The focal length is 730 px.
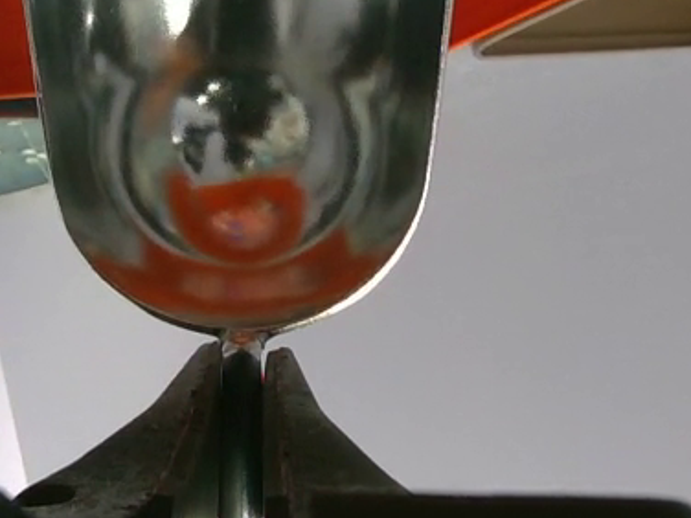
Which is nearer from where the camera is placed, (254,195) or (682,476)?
(254,195)

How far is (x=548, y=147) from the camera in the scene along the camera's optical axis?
1.662ft

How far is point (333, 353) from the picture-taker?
1.956 ft

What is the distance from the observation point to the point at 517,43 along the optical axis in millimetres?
242

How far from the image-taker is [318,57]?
0.330 feet

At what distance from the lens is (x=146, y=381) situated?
672 millimetres

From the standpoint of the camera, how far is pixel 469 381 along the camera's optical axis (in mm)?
546

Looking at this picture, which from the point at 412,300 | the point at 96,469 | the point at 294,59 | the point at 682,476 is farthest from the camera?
the point at 412,300

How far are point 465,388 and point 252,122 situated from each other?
471 millimetres

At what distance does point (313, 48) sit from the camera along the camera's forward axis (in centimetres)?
10.0

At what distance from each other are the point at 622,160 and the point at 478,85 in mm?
110

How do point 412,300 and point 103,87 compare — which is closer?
point 103,87

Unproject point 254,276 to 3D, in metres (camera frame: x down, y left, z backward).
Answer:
(0.003, 0.015, -0.115)

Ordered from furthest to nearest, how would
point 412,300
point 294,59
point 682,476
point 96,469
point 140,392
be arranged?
point 140,392 → point 412,300 → point 682,476 → point 294,59 → point 96,469

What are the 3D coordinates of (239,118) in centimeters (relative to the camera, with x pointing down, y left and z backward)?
(-2.0, 1.5, -10.2)

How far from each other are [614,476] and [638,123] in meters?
0.234

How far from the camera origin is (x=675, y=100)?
46.7 cm

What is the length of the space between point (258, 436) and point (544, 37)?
0.204 metres

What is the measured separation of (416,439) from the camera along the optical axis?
1.864 ft

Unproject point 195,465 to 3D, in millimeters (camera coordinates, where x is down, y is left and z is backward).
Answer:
(25, 18, -85)

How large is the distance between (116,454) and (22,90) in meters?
0.101

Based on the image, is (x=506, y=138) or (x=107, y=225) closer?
(x=107, y=225)
